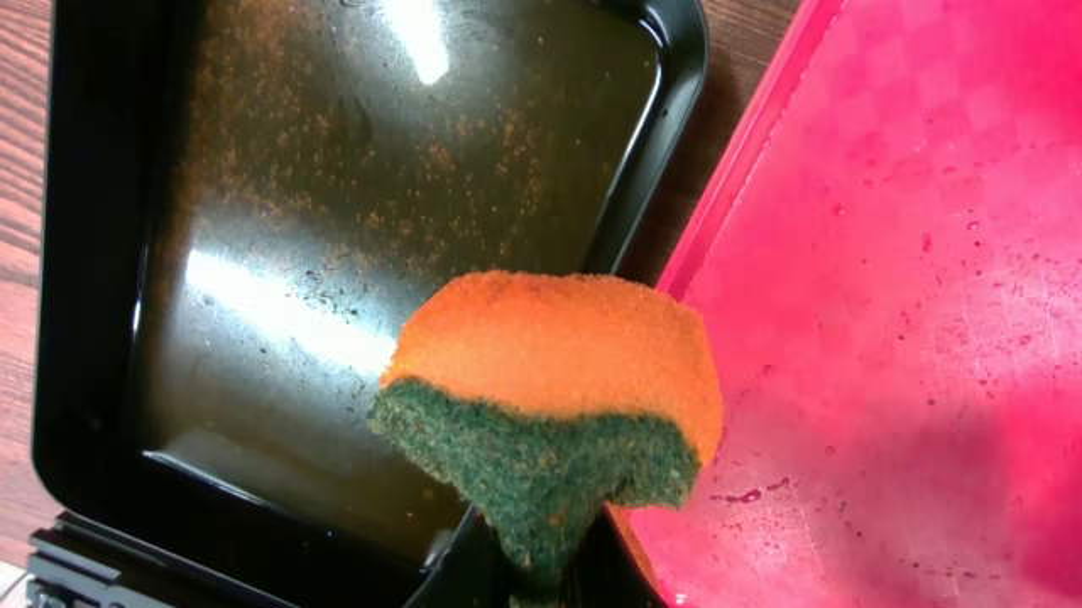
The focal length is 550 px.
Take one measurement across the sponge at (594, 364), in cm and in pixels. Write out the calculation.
Actual span ~ 4.0 cm
Edges: (460, 491), (667, 297)
Apparent span = sqrt((667 - 460)**2 + (491 - 297)**2) = 284 px
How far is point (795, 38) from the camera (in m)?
0.167
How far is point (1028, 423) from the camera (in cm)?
20.4
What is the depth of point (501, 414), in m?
0.067
